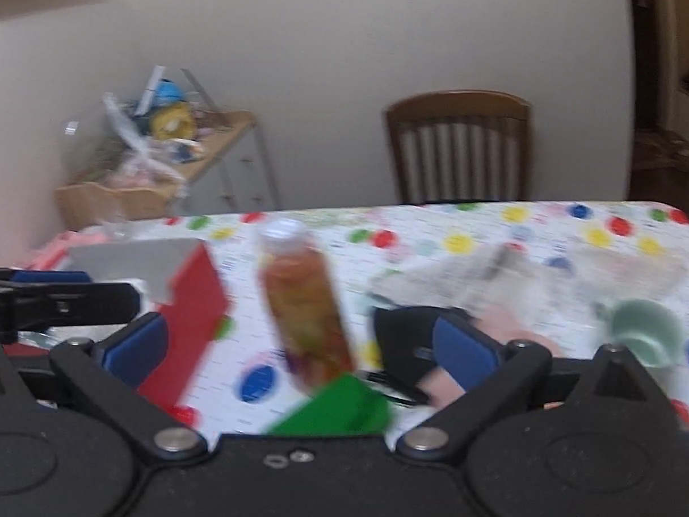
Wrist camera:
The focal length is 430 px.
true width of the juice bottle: 6cm
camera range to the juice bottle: 34cm
